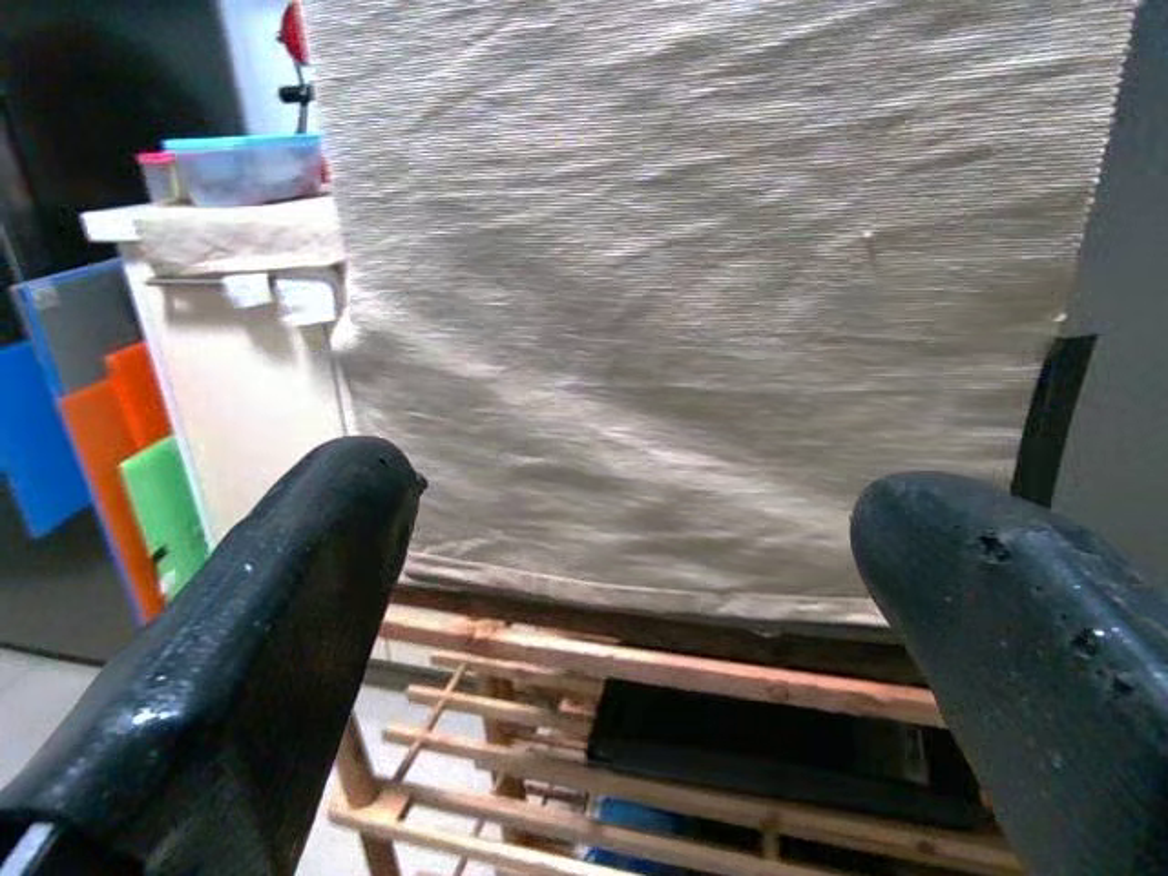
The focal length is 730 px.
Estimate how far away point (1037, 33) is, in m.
0.218
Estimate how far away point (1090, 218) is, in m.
0.237
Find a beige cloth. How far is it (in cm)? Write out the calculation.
Position in the image: (730, 292)
Opposite edges: (351, 299), (1066, 299)
Apparent span = 1066 - 351 = 715 px
Physical span: about 27.8 cm
Distance = focal length * physical span / apparent span = 730 * 27.8 / 715 = 28.4 cm
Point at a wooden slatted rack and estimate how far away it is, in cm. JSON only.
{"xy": [657, 667], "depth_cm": 33.9}
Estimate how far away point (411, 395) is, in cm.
33.3
